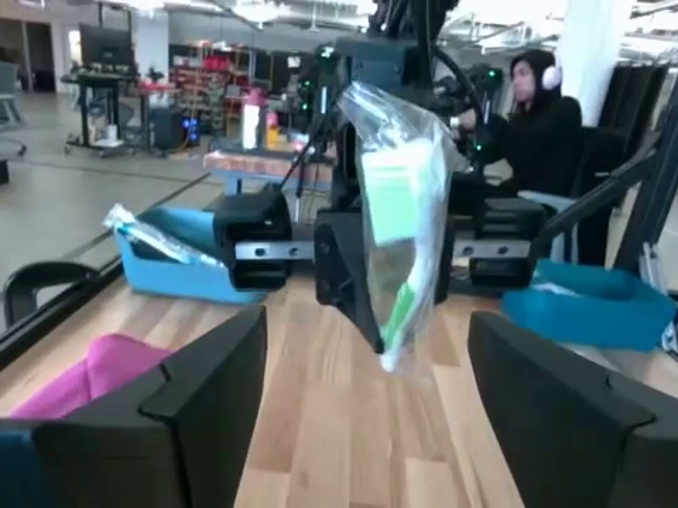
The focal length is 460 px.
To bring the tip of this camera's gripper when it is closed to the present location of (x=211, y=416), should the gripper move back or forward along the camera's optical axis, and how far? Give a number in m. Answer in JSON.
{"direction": "back", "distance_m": 0.041}

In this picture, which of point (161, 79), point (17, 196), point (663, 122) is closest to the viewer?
point (663, 122)

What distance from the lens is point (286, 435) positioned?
0.374 m

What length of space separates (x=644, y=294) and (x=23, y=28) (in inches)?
243.23

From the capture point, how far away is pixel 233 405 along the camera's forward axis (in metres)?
0.079

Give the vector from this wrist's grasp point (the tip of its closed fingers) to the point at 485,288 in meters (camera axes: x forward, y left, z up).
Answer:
(0.177, -0.083, -0.002)

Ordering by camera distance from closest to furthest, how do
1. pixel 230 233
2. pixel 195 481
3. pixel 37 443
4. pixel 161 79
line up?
pixel 37 443 → pixel 195 481 → pixel 230 233 → pixel 161 79

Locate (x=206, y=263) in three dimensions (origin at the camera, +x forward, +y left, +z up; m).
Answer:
(0.577, 0.168, -0.012)

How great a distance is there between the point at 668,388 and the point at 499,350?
0.548 metres

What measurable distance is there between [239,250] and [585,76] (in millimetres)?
4820

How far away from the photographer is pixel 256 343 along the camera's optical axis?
9.2 centimetres

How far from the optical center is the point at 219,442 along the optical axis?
0.073m

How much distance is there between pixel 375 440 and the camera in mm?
379

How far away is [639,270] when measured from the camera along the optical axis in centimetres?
65.8

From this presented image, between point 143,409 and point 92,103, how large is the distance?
613.4cm

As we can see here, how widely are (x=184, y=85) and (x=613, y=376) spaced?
5693 millimetres

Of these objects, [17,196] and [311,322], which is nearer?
[311,322]

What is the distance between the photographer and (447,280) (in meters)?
0.270

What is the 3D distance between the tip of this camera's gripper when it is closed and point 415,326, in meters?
0.063

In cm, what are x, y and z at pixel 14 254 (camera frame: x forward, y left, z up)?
(287.2, 209.1, -0.5)

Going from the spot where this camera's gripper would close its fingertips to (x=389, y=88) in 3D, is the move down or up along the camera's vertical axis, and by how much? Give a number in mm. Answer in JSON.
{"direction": "up", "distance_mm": 126}

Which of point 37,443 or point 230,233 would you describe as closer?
point 37,443

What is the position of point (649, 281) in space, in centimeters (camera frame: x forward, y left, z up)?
(64.3, -43.3, -3.9)

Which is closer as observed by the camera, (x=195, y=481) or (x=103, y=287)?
(x=195, y=481)

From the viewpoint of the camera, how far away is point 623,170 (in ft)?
2.074

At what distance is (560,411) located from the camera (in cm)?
7.3

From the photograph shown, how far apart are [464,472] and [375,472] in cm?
7.2
